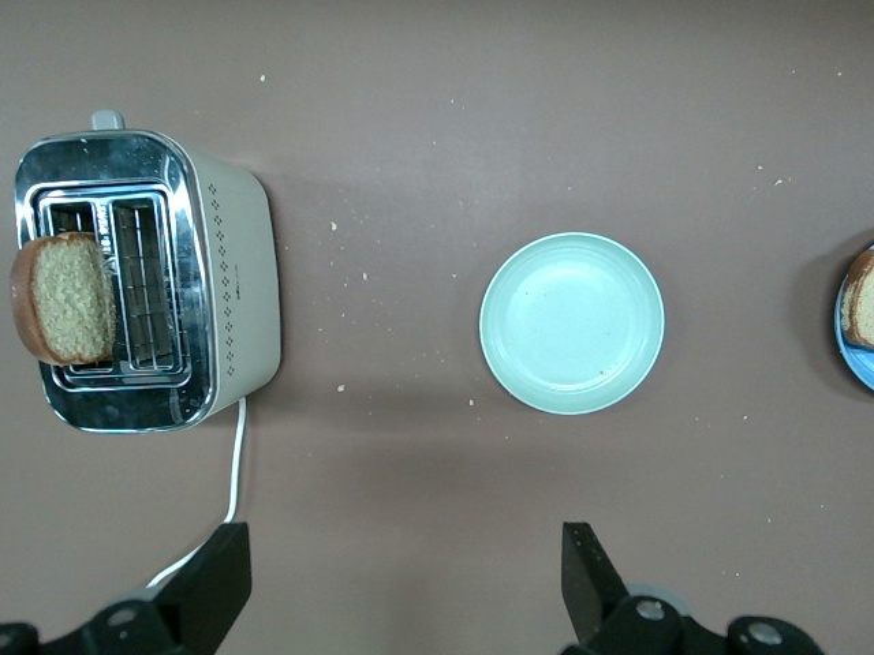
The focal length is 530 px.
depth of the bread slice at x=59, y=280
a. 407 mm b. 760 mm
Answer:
a
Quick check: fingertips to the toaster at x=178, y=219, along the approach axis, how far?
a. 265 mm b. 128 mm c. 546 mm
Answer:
a
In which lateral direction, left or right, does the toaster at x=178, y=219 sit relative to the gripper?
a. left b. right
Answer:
a
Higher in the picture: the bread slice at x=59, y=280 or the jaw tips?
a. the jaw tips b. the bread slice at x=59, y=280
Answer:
b
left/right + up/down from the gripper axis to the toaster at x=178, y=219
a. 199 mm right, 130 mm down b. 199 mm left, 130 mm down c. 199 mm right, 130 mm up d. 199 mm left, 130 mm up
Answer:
d
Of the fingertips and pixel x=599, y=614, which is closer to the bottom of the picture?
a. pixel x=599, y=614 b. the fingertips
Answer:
a
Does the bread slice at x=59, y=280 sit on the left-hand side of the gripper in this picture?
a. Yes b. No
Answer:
a
